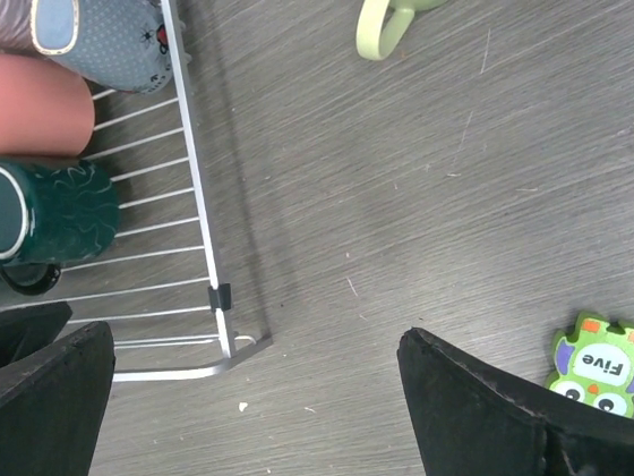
Q: When the gripper slides sideways to push the green owl toy, which side of the gripper leads, left or right, from the camera's view? Format: JSON
A: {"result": "right"}
Q: Suppose the gripper grabbed at its current spot and missed the pale green cup; from the camera's view, was the pale green cup to the left or right of the miss? Format: JSON
A: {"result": "right"}
Q: If a robot told to pick up whichever of the pale green cup or the green owl toy is on the right grabbed the wrong one, which did it grab? Format: JSON
A: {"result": "the pale green cup"}
